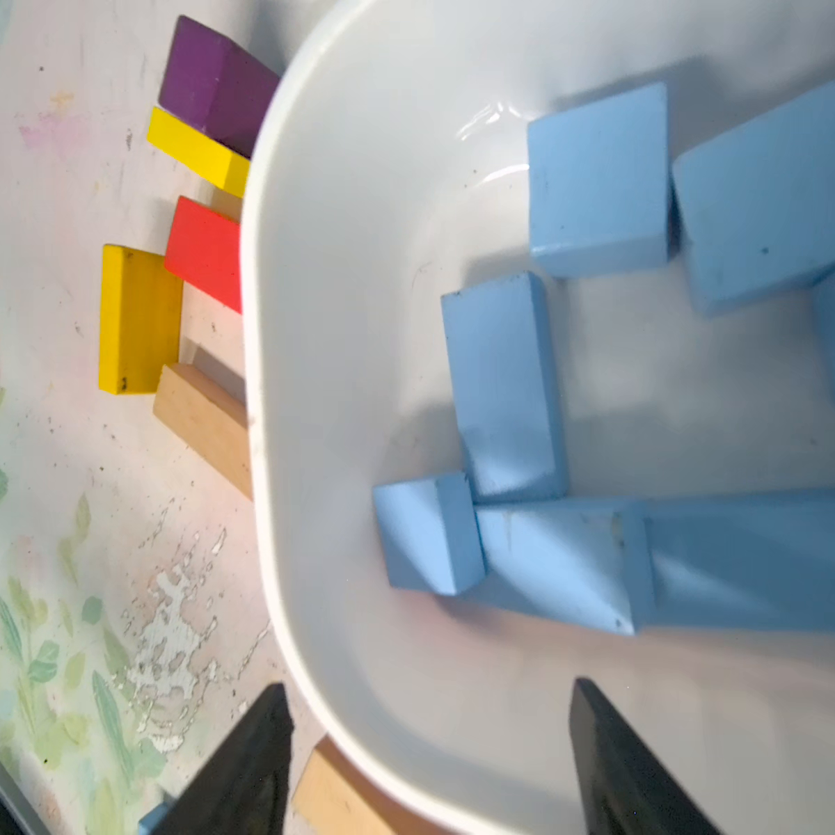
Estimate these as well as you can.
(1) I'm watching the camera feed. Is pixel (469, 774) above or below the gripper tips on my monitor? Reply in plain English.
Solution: In the photo, pixel (469, 774) is below the gripper tips.
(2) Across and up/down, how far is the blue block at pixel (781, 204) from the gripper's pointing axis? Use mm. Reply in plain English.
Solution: The in-plane displacement from the gripper axis to the blue block at pixel (781, 204) amounts to 70mm right and 84mm up.
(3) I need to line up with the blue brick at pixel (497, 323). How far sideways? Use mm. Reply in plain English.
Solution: The left-right offset of the blue brick at pixel (497, 323) with respect to the end effector is 21mm right.
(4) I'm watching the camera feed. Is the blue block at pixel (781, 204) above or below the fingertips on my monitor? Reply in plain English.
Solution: The blue block at pixel (781, 204) appears above the fingertips in the photo.
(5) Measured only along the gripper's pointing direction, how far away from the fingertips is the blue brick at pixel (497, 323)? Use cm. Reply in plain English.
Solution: The forward offset of the blue brick at pixel (497, 323) from the gripper's fingertips along the tool axis is 7.1cm.
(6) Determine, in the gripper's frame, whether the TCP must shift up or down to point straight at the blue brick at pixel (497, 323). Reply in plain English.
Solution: In the end effector's frame, pointing straight at the blue brick at pixel (497, 323) requires the gripper to move up.
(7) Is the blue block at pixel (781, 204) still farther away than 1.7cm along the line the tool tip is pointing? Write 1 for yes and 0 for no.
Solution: 1
